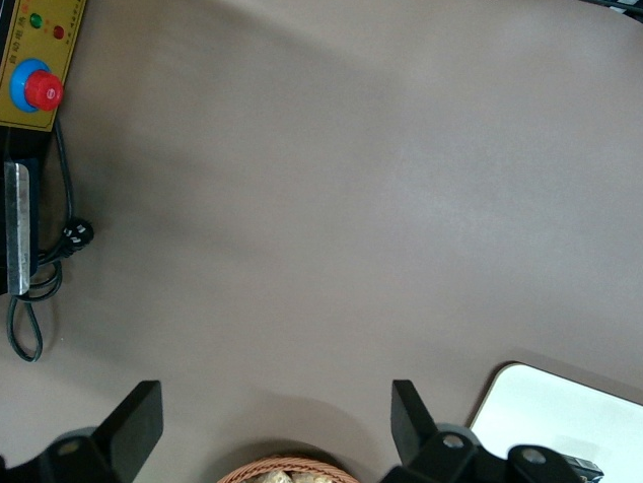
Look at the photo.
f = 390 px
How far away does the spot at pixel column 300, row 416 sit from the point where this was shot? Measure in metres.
I'd say 0.552 metres.

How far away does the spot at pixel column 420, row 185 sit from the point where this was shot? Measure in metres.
I'd say 0.496 metres.

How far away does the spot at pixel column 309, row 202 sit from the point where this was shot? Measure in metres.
I'd say 0.503 metres.

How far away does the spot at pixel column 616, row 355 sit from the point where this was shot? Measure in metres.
I'd say 0.523 metres.

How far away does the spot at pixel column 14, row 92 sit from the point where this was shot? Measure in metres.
I'd say 0.407 metres.

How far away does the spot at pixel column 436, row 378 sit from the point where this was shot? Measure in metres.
I'd say 0.534 metres.

